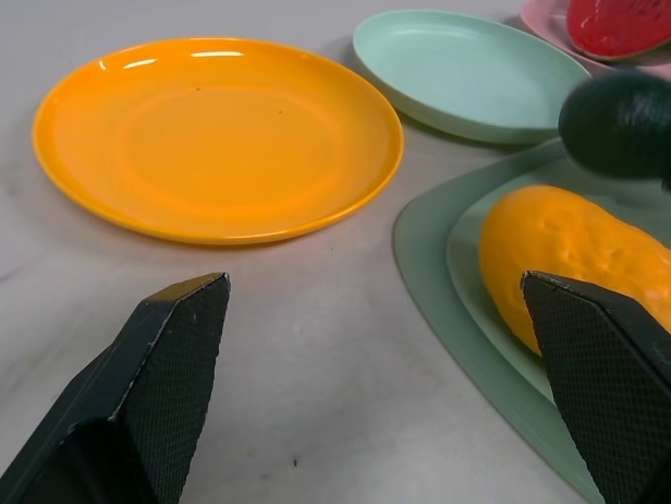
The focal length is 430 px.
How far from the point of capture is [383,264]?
0.20 meters

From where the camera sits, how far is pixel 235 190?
22.5 cm

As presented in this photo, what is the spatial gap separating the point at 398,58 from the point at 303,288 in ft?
0.80

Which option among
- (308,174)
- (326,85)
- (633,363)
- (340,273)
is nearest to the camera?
(633,363)

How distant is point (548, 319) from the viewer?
9.2 centimetres

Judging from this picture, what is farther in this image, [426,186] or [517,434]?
[426,186]

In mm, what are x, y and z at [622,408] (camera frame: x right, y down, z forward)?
(46, 25, 67)

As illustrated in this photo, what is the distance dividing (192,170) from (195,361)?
17.1 centimetres

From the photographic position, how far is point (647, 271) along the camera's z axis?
141 millimetres

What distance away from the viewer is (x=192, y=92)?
0.910ft

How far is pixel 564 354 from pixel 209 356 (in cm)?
7.2

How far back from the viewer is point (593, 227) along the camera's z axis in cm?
15.5

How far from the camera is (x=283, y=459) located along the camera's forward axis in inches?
5.64

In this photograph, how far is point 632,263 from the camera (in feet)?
0.47

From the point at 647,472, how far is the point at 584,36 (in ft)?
1.52

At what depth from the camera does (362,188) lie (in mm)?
228

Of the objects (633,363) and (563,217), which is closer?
(633,363)

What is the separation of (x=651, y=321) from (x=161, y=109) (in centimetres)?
26.7

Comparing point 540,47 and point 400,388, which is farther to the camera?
point 540,47

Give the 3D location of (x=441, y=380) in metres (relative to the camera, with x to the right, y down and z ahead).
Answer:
(0.042, 0.051, 0.170)

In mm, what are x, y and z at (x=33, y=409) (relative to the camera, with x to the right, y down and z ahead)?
(-103, 54, 145)

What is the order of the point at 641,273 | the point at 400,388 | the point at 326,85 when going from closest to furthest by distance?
the point at 641,273, the point at 400,388, the point at 326,85

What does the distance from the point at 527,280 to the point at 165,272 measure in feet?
0.49
